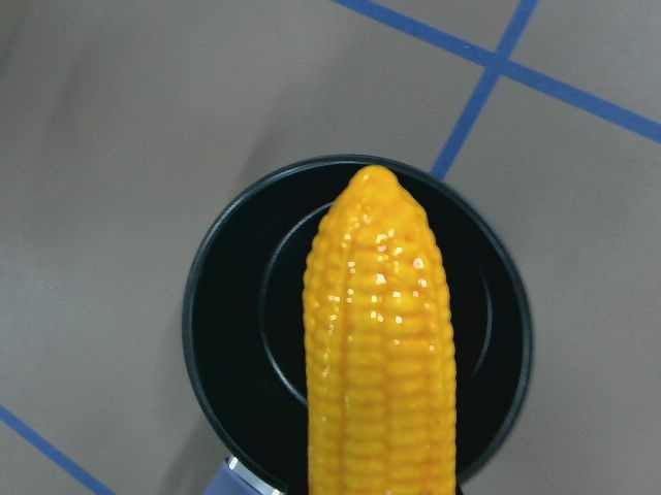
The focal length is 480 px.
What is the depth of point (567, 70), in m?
0.29
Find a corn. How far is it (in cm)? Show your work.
Position in the image: (379, 348)
Edges: (306, 333), (451, 328)
Size in pixels = √((451 - 306)² + (333 - 328)²) = 145 px
Physical size ≈ 4.0 cm
Depth = focal length · physical size / size in pixels = 480 · 4.0 / 145 = 13.2 cm
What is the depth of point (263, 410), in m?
0.29
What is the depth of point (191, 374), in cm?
25.0
